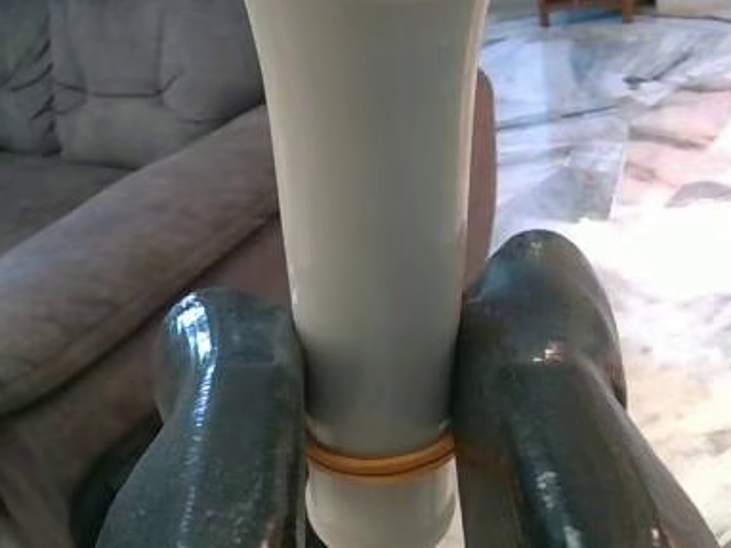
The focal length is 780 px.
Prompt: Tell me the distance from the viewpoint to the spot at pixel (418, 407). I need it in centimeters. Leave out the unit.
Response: 9.4

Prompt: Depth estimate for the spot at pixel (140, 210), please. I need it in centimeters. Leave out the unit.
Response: 85.5

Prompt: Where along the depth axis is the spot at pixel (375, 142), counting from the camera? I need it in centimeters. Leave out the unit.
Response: 7.5

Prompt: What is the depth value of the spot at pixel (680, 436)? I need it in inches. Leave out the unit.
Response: 43.4

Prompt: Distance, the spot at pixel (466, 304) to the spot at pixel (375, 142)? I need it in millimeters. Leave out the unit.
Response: 30

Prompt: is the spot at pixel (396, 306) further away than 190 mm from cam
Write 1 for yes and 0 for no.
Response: 0

